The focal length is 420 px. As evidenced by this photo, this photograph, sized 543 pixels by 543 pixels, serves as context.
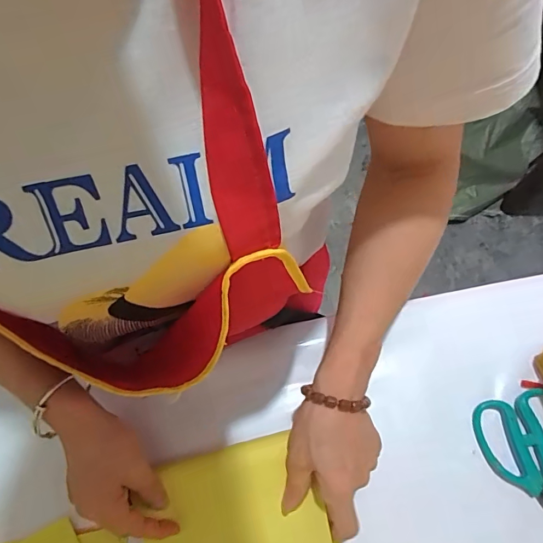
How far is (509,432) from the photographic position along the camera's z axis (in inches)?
15.10

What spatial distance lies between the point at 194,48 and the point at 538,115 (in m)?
1.629

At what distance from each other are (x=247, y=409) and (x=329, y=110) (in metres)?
0.290

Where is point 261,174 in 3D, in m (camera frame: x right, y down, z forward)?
(-0.004, -0.037, 0.169)

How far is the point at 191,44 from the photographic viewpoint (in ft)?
0.505

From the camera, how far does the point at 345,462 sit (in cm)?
31.3

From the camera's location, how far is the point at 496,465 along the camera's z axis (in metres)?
0.374

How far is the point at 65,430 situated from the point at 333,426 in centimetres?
20.5

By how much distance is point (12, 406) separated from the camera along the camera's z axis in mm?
395

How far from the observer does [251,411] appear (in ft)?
1.288

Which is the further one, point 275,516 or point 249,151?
point 275,516

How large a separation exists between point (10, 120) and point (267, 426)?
320 mm

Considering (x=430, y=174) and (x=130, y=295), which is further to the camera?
(x=430, y=174)

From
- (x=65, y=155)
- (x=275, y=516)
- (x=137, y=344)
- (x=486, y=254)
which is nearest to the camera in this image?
(x=65, y=155)

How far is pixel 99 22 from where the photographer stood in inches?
5.64

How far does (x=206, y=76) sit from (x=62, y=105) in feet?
0.168

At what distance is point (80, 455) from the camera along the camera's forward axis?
0.307 m

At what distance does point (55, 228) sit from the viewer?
168 mm

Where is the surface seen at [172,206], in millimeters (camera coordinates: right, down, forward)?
(-41, -26, 176)

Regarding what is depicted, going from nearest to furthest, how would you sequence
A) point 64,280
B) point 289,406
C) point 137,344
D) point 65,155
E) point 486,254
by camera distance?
point 65,155
point 64,280
point 137,344
point 289,406
point 486,254

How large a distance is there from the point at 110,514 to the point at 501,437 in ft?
1.127

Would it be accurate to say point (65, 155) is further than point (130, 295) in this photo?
No

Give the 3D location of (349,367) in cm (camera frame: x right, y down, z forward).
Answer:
(5.9, 7.5, 32.2)
